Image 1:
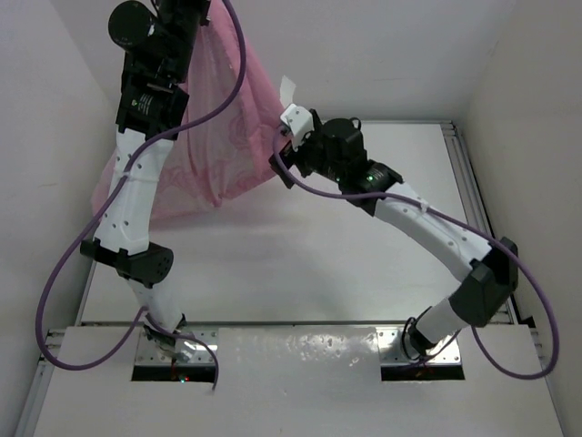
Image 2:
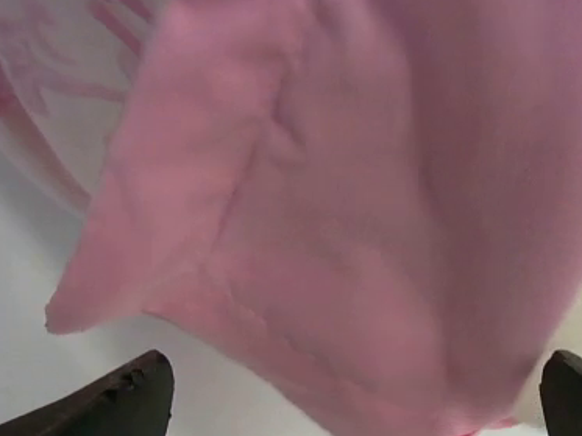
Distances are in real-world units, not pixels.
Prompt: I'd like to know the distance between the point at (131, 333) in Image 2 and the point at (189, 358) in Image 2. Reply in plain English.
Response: From the point at (131, 333) in Image 2 to the point at (189, 358) in Image 2 it is 4.5 cm.

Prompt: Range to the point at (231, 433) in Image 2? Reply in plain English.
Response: The range from the camera to the point at (231, 433) in Image 2 is 43.0 cm.

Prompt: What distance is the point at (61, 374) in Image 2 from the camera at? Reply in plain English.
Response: The camera is separated from the point at (61, 374) in Image 2 by 43.4 cm.

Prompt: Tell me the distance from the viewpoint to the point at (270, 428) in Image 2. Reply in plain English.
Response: The z-distance from the camera to the point at (270, 428) in Image 2 is 43.6 cm.

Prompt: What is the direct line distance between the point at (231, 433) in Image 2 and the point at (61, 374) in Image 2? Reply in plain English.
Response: A straight line from the point at (231, 433) in Image 2 to the point at (61, 374) in Image 2 would be 12.3 cm long.

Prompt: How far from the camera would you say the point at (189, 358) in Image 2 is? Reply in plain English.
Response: The point at (189, 358) in Image 2 has a depth from the camera of 45.2 cm.

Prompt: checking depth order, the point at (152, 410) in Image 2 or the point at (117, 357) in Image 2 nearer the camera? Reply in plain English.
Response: For the point at (152, 410) in Image 2 versus the point at (117, 357) in Image 2, closer to the camera is the point at (152, 410) in Image 2.

